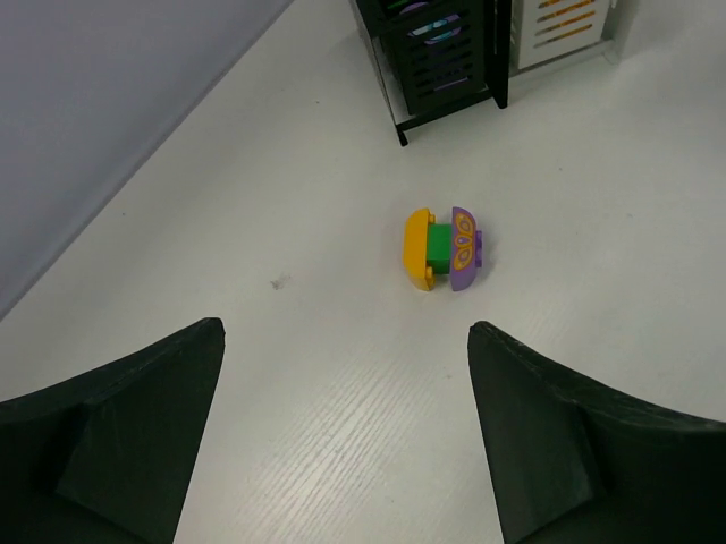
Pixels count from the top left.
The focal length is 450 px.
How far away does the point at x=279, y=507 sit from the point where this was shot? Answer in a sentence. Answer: The camera is 0.344 m from the point at x=279, y=507.
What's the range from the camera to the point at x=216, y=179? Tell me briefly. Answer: Estimated at 0.488 m.
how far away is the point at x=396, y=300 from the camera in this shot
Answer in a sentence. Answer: I'd estimate 0.380 m.
